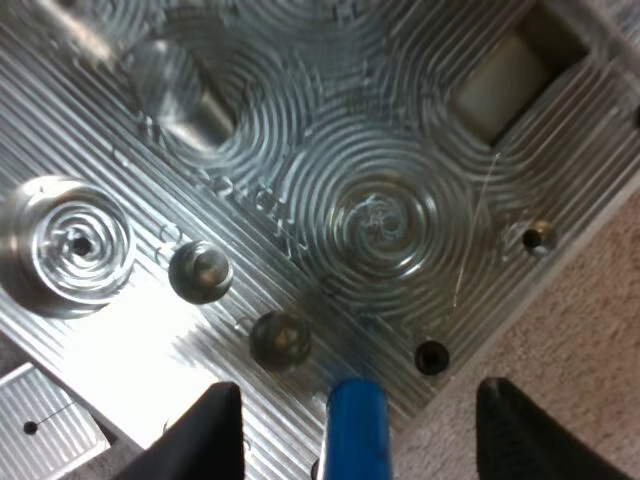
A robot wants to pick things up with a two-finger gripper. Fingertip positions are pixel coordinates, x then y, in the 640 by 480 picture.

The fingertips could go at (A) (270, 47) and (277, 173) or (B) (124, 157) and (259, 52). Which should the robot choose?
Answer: B

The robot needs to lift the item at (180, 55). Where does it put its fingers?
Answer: [[136, 146], [248, 64]]

